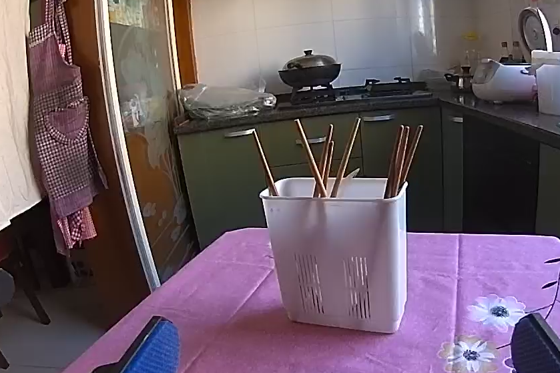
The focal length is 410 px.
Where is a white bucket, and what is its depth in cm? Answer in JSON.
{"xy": [338, 252], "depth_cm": 40.9}
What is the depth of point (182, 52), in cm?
204.0
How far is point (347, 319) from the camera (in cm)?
44.2
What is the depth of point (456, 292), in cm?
49.4
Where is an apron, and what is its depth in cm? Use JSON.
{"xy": [67, 165], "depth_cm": 121.7}
